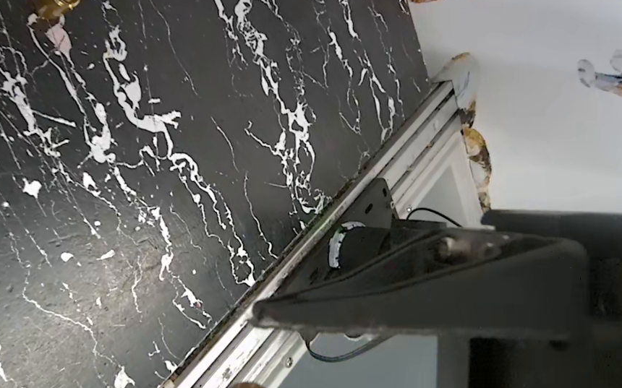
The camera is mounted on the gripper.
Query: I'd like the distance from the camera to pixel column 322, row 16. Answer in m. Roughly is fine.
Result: 0.52 m or so.
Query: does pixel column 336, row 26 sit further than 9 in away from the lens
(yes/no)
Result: yes
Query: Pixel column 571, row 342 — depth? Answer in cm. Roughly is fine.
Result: It's roughly 13 cm from the lens.
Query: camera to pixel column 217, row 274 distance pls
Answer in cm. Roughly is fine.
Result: Roughly 43 cm.
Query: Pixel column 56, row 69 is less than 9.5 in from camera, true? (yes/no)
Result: no
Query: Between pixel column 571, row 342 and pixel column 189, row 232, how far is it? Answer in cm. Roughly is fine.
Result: The distance is about 32 cm.
